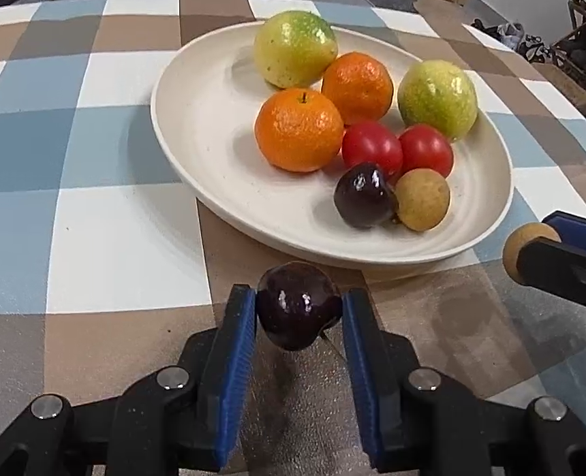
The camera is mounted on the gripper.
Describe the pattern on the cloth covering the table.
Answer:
The cloth has a checked pattern of brown, white and blue-grey.
Please determine how far apart the cream plate located at (202,144) and the dark cherry located at (362,195) are.
Answer:
My estimate is 0.105 meters.
i need the depth for the dark cherry located at (362,195)
Answer:
Depth: 0.219 meters.
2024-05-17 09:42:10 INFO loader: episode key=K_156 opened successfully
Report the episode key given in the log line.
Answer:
The episode key is K_156.
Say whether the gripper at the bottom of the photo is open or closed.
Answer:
Its fingers are partly open, with a dark round fruit between their tips.
camera to the spot at pixel (469,265) distance pls
Answer:
I'd say 0.241 meters.
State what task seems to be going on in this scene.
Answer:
Small fruits seem to be being moved between the tablecloth and a plate by grippers.
Please determine how far apart the longan located at (422,199) and the spot at pixel (107,121) are.
Answer:
They're about 0.207 meters apart.
